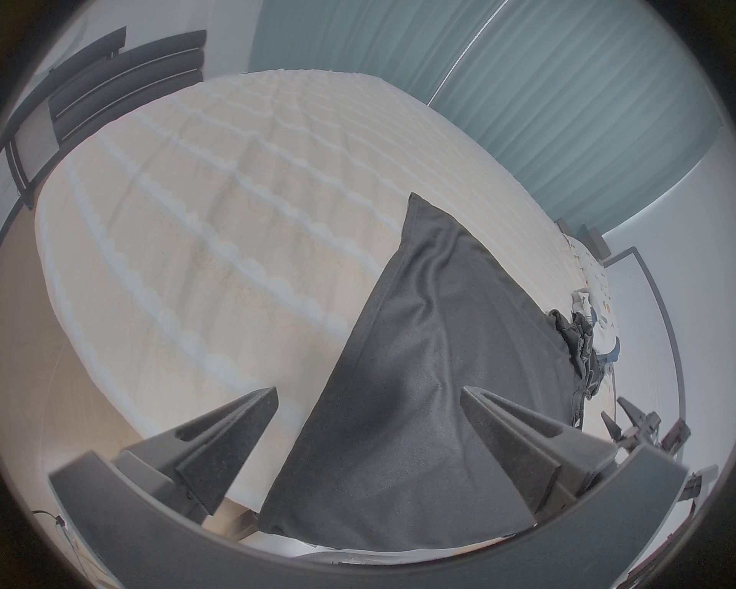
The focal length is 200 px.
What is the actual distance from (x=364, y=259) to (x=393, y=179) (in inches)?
7.19

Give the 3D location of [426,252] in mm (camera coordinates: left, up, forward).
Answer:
(-73, 53, 240)

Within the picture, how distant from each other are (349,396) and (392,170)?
0.337 m

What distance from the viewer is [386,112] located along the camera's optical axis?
0.461 m

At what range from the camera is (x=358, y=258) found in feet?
0.665

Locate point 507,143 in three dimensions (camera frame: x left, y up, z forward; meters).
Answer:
(-0.952, 1.031, 0.968)

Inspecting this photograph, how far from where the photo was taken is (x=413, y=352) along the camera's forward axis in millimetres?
179

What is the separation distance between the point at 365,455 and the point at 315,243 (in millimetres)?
192

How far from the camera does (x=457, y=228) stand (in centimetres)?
28.7

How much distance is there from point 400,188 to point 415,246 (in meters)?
0.124

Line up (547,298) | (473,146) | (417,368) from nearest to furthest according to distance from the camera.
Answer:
(417,368) < (547,298) < (473,146)

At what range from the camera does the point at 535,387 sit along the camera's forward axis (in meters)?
0.243

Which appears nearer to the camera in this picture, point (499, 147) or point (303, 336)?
point (303, 336)

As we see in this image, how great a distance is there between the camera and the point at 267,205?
18.3 cm

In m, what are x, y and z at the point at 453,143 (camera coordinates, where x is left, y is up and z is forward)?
(-0.321, 0.566, 0.594)

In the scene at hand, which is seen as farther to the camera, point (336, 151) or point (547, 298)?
point (547, 298)

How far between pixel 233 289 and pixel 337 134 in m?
0.321

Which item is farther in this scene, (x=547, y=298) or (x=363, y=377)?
(x=547, y=298)

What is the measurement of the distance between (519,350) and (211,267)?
1.293 feet

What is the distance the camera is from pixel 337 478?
0.115 meters

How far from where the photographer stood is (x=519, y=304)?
0.296 metres

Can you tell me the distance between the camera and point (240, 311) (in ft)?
0.454

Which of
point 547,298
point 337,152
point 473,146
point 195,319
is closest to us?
point 195,319
